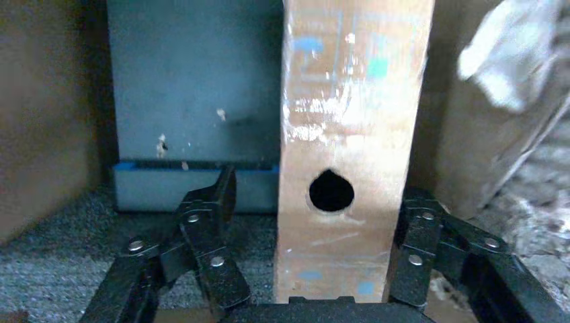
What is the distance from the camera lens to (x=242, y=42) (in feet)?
0.707

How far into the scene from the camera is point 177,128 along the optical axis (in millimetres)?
229

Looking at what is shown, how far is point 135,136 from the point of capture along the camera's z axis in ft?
0.748

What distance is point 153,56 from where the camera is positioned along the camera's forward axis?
21.4cm

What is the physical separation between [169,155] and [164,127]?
0.023 metres

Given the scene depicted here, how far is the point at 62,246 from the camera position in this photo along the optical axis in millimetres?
192

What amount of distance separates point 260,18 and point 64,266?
21.1cm

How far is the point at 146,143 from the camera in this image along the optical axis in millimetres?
230

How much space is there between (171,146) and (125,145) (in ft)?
0.118

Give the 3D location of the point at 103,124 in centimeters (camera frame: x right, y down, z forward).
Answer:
(-14.6, -3.2, 23.2)

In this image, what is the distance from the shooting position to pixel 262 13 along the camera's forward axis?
21.2 centimetres

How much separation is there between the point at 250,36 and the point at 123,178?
0.145 meters

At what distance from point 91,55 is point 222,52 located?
98 millimetres

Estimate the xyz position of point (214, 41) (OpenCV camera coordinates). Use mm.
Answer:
(-53, -90, 214)

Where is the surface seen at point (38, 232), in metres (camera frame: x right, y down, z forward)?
(-0.174, 0.047, 0.203)

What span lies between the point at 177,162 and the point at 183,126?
30 millimetres

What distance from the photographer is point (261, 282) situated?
190 mm

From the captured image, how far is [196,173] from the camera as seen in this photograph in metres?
0.230
